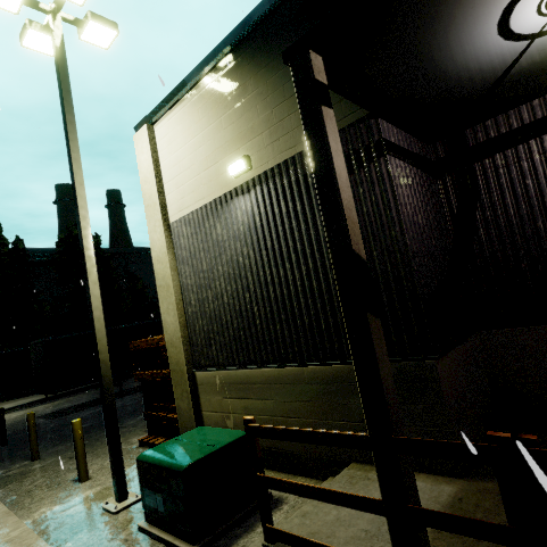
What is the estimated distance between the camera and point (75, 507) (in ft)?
23.3

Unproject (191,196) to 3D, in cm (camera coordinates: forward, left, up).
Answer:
(807, 180, 172)

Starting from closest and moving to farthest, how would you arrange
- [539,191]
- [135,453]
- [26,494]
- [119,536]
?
[539,191]
[119,536]
[26,494]
[135,453]

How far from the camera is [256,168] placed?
6666 millimetres

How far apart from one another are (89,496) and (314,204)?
285 inches

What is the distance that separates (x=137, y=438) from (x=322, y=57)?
11105 millimetres

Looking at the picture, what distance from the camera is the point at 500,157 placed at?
5702mm

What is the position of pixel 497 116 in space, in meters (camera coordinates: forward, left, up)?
(5.69, -3.62, 2.54)

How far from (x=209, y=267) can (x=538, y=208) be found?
5973 millimetres

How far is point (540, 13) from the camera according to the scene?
11.3 ft

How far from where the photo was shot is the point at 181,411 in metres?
8.52

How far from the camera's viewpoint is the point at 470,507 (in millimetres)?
3984

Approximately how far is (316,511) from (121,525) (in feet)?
11.5

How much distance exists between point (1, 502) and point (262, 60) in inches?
421

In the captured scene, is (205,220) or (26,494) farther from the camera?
(26,494)

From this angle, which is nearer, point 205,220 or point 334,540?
point 334,540

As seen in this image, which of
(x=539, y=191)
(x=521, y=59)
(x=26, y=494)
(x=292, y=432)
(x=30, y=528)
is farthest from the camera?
(x=26, y=494)

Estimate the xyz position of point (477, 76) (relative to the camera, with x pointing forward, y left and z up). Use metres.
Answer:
(4.40, -2.54, 2.46)

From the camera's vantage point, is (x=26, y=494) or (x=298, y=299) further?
(x=26, y=494)

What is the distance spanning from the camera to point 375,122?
16.5 ft

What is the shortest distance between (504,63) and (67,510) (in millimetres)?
10023

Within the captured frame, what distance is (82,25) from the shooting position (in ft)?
26.5

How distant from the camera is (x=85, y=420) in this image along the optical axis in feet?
49.8
